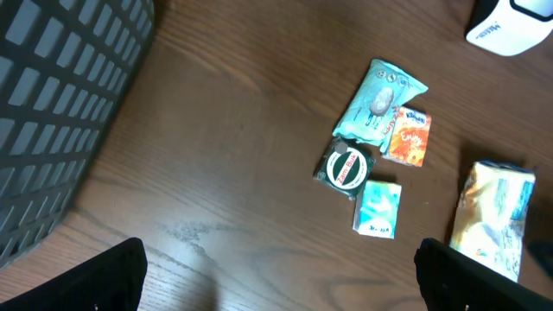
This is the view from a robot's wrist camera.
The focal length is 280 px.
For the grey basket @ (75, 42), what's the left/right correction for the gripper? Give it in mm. The sideways correction needed to align the end effector with the grey basket @ (75, 42) is 152 mm left.
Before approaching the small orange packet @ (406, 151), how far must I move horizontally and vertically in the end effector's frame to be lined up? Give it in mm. To center the small orange packet @ (406, 151) on the tool axis, the gripper moves 174 mm right and 90 mm down.
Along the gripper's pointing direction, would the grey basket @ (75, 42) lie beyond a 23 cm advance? no
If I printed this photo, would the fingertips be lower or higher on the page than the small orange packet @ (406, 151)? The fingertips are lower in the photo.
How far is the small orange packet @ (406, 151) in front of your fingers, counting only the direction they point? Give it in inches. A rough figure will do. Only counting the approach direction, the small orange packet @ (406, 151) is forward of the fingertip plane by 11 in.
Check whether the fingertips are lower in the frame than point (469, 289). No.
